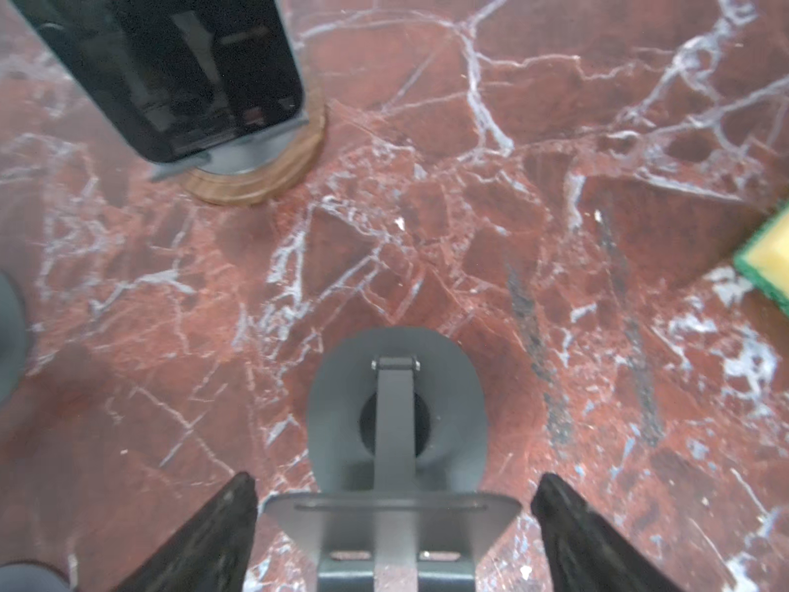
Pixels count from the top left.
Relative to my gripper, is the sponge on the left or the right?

Confirmed: right.

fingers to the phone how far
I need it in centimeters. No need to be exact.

The phone is 14 centimetres away.

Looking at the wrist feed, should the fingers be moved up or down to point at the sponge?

The answer is up.

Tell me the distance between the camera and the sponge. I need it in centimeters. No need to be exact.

Looks like 15 centimetres.

